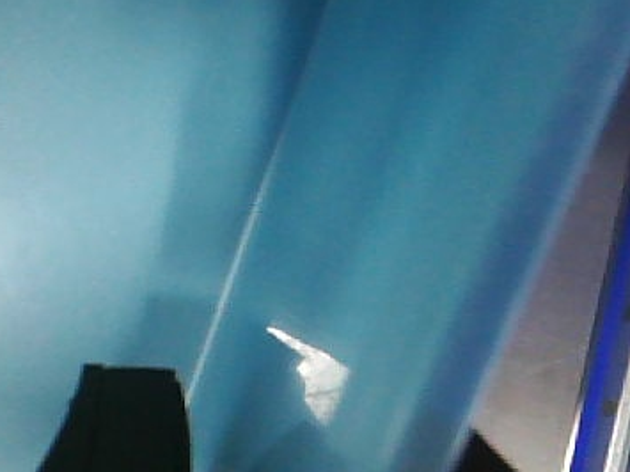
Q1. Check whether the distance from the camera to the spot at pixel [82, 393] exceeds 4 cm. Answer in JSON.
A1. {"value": true}

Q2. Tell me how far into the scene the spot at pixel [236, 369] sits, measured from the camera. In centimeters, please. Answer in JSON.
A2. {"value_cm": 14.7}

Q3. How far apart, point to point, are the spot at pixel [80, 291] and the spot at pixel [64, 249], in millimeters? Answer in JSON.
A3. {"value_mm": 9}

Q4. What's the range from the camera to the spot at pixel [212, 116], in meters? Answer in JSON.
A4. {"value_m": 0.157}

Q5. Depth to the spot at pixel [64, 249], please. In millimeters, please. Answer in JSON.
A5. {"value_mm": 156}

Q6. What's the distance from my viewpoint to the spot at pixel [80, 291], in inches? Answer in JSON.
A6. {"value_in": 6.3}

